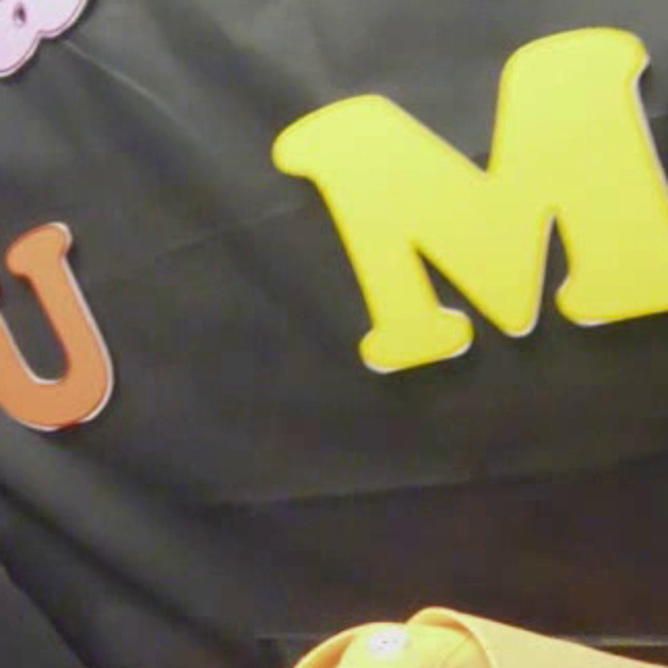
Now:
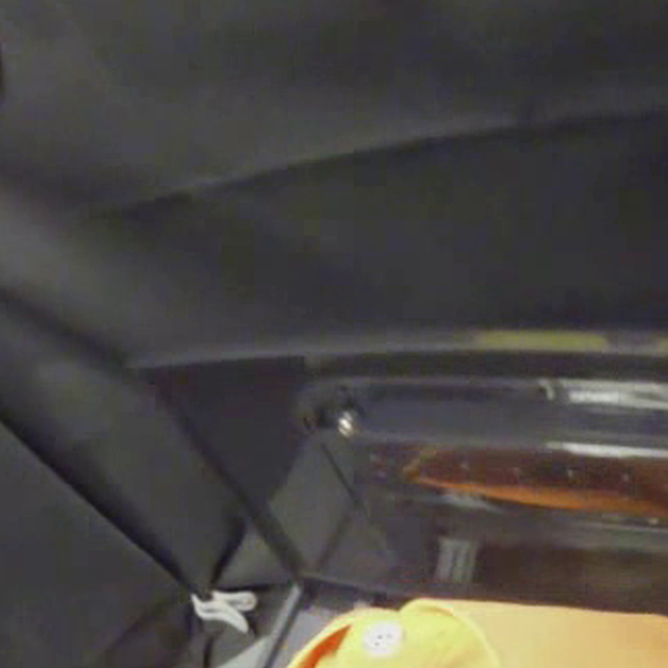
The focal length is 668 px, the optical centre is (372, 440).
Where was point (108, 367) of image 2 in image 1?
[159, 609]
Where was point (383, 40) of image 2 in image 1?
[389, 421]
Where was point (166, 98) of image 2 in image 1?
[239, 437]
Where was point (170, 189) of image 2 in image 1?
[233, 496]
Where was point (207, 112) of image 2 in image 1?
[267, 451]
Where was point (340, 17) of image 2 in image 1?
[362, 403]
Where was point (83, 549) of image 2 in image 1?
out of view
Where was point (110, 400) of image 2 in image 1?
[154, 633]
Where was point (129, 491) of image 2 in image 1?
out of view
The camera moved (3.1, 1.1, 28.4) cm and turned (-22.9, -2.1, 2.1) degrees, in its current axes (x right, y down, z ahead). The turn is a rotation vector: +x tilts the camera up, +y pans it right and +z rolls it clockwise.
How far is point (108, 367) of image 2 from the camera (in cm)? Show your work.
Same point in image 1: (159, 609)
Lens distortion: too large to triangulate
Depth ~ 81.0 cm
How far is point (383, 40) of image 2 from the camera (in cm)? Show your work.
Same point in image 1: (389, 421)
Lens distortion: too large to triangulate
Depth ~ 38.6 cm
